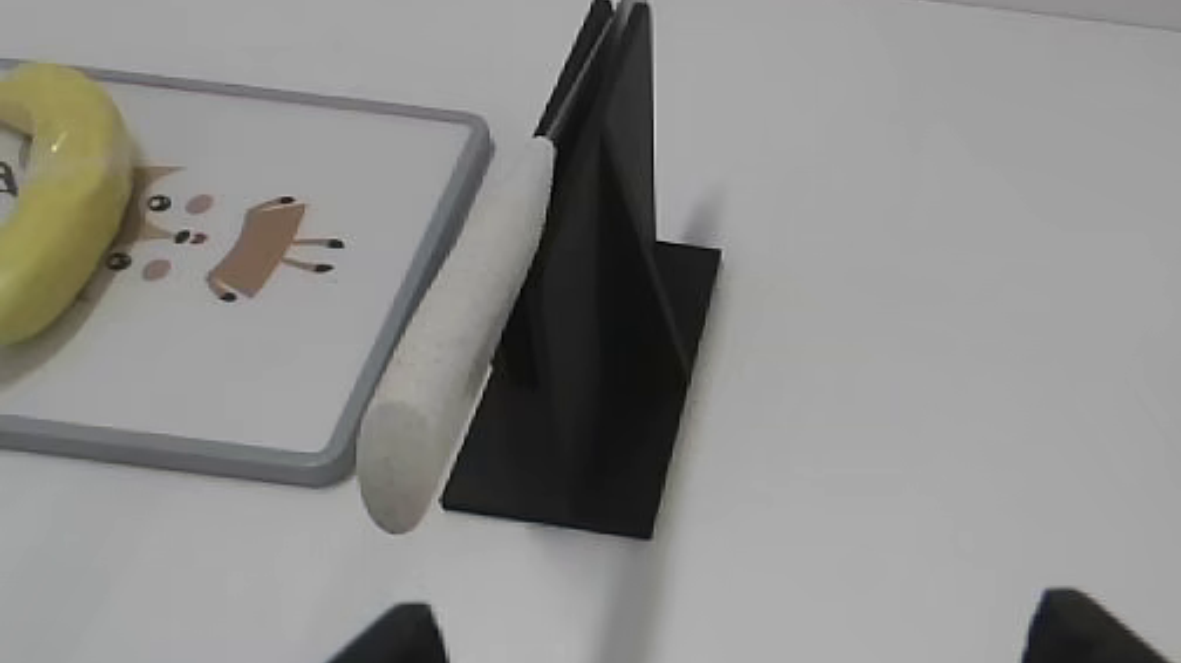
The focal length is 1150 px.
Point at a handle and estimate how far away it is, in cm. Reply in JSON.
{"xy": [425, 401], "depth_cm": 25.8}
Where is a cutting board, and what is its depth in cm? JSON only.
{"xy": [294, 219], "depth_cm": 50.8}
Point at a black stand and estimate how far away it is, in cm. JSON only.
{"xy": [570, 441], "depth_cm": 40.2}
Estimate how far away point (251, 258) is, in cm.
49.1
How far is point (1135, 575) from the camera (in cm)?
42.2
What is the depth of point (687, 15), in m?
0.637
